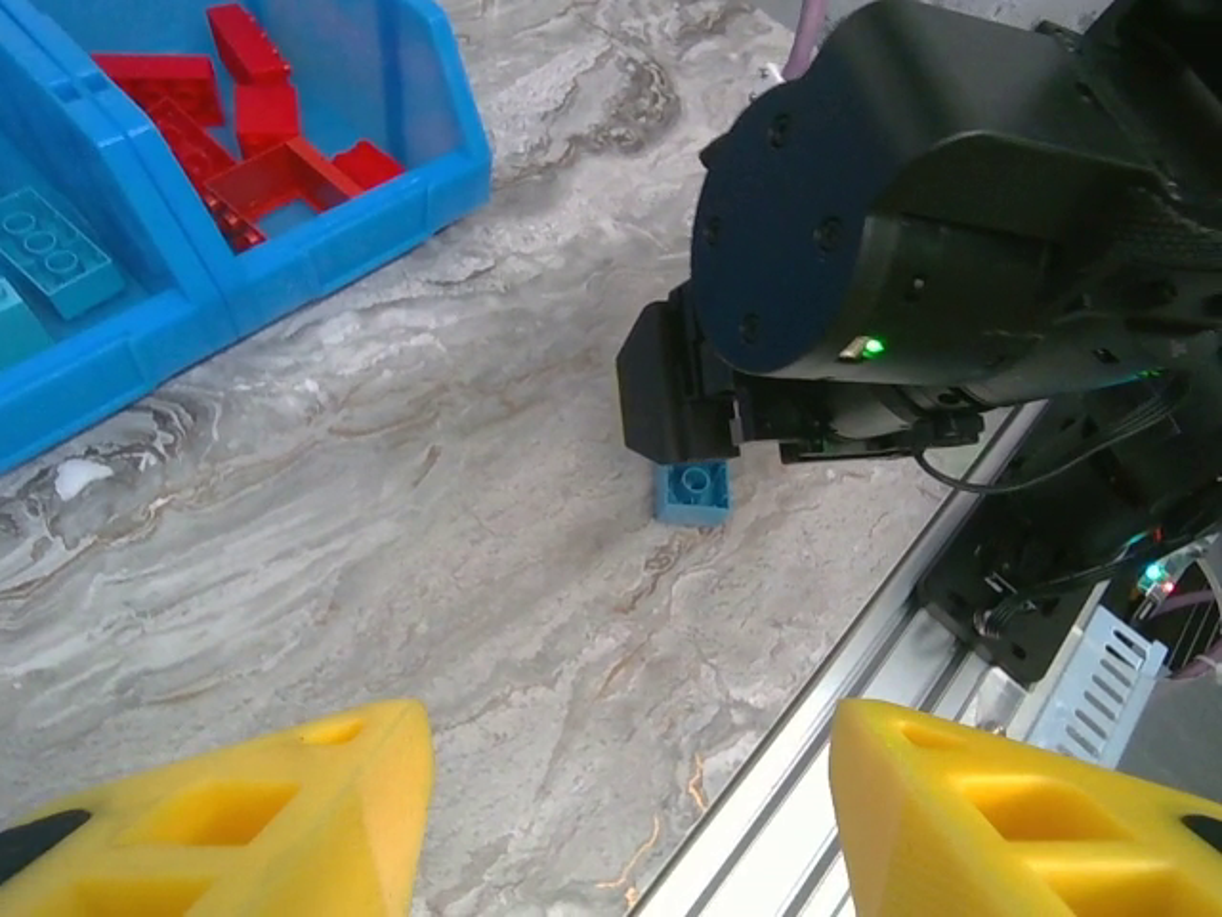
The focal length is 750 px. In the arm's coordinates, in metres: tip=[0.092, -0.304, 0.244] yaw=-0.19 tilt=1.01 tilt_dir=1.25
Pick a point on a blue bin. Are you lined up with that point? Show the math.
Blue bin: pixel (379, 77)
Spot straight below the gripper: (512, 857)
Gap right in the image: about -0.103 m
Gap up in the image: about 0.359 m
Image right, in the arm's axes = (cos(yaw), sin(yaw)) = (cos(-0.19), sin(-0.19)) = (0.982, -0.189)
Image up, in the arm's axes = (-sin(yaw), cos(yaw)) = (0.189, 0.982)
Move = gap right * image right + gap up * image up = -0.103 * (0.982, -0.189) + 0.359 * (0.189, 0.982) = (-0.033, 0.372) m
Target = tip + move = (0.092, -0.304) + (-0.033, 0.372) = (0.059, 0.068) m
Length of the move = sqrt((-0.033)^2 + 0.372^2) = 0.373 m
Lined up (within 0.02 m)? 0.373 >= 0.02, so no
